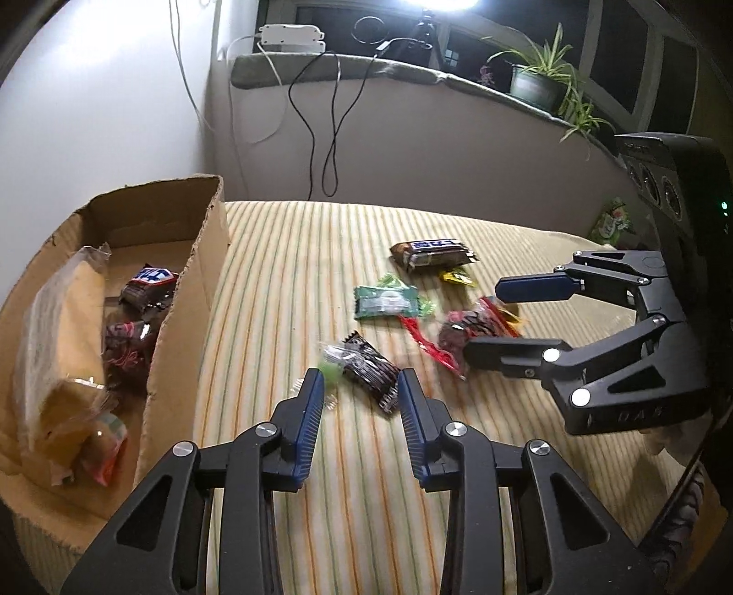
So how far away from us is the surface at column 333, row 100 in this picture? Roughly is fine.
0.45 metres
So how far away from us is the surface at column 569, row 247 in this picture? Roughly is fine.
0.34 metres
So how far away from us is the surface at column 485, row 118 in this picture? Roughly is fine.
0.49 metres
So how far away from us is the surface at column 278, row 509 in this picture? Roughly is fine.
0.10 metres
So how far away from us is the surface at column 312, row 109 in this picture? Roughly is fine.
0.46 metres
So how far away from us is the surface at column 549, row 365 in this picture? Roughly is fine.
0.10 metres
